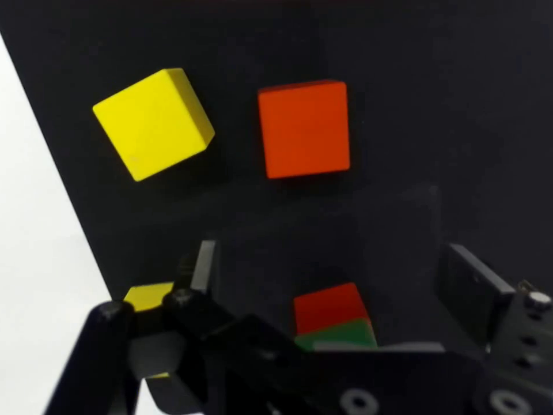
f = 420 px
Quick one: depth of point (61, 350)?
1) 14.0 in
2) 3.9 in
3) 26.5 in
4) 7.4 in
1
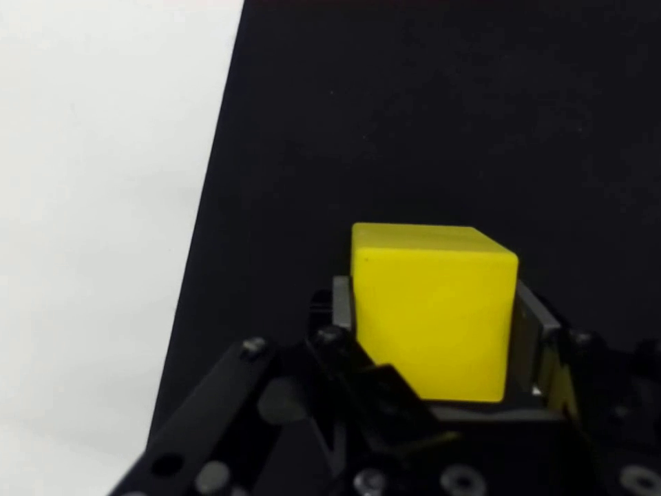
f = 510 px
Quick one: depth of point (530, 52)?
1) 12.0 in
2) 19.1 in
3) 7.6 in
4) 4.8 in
3
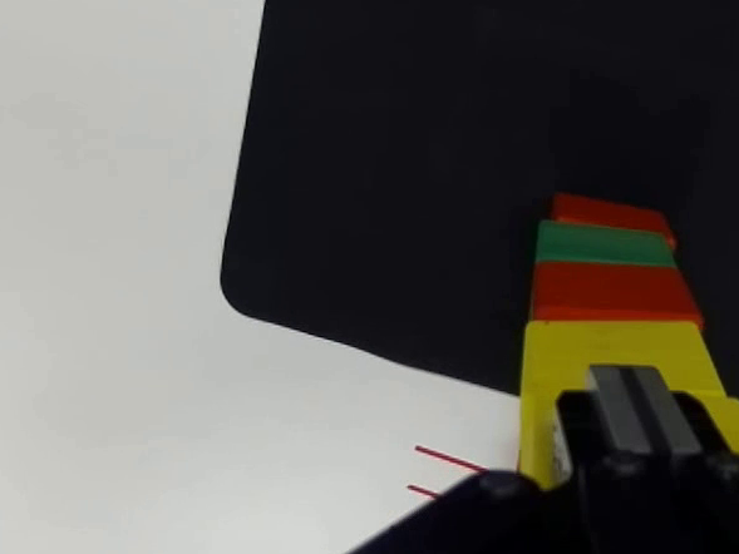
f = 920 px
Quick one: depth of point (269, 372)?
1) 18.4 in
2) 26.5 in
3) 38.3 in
1
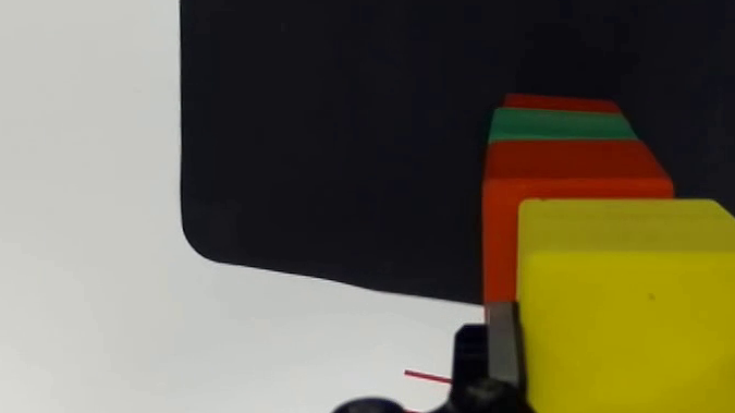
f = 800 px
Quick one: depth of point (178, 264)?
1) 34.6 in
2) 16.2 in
2
